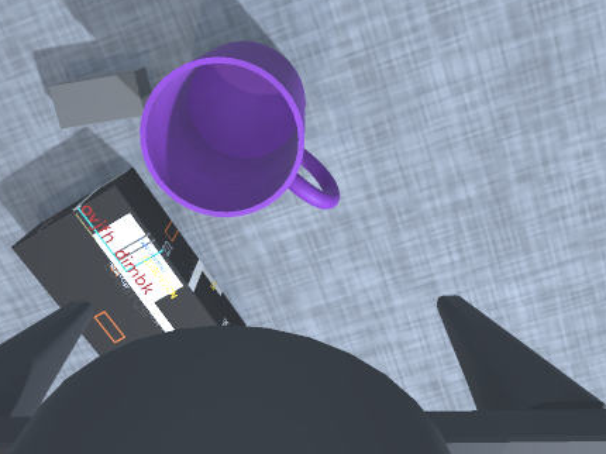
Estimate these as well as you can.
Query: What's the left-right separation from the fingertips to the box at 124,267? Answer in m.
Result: For the box at 124,267: 0.109 m to the left.
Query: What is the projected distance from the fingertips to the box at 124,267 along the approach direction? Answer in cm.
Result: Approximately 22.0 cm.
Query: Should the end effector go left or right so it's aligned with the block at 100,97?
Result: Hmm, left.
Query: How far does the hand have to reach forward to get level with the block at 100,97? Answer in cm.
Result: About 23.0 cm.
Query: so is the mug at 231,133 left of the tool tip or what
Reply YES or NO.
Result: YES.
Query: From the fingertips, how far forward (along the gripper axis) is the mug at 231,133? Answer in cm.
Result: Roughly 25.2 cm ahead of the tips.
